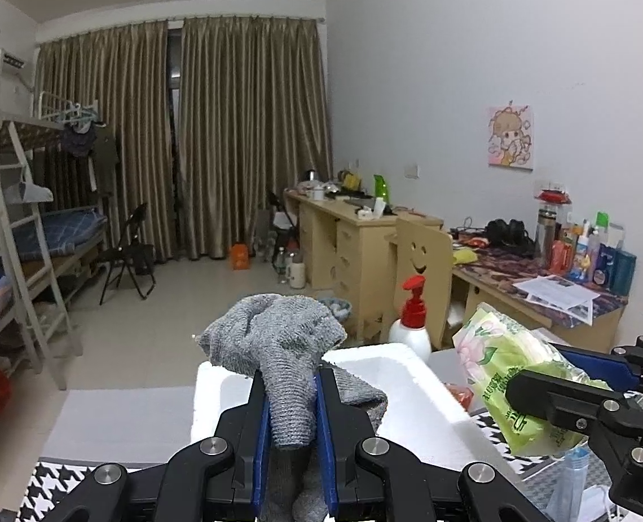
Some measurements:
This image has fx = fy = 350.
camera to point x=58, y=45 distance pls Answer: 2.50 m
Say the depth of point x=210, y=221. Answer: 3.60 m
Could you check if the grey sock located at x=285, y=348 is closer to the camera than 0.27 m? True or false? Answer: true
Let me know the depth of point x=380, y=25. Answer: 2.38 m
